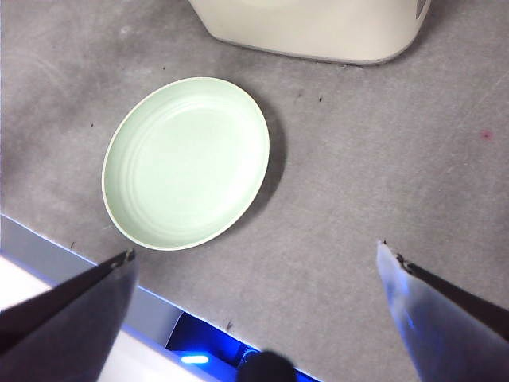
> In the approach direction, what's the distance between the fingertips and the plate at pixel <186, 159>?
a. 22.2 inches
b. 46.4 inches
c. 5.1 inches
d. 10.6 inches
d
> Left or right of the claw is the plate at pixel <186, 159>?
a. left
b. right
a
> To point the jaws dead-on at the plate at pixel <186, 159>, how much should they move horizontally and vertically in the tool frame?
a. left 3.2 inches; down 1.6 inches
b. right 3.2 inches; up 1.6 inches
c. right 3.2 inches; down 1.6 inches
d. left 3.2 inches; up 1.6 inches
a
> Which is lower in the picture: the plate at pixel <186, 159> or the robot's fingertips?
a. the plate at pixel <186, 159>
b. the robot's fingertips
b
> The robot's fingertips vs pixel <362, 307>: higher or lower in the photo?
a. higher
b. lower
a
